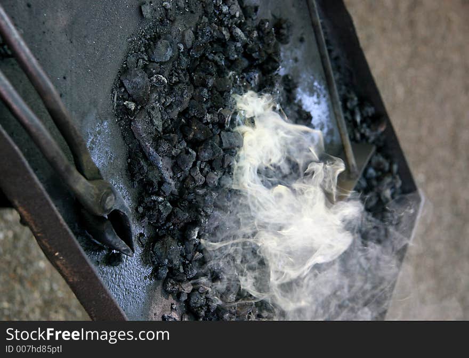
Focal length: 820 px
the burnt coal fragment at pixel (136, 84) z distance from camera: 1.3 m
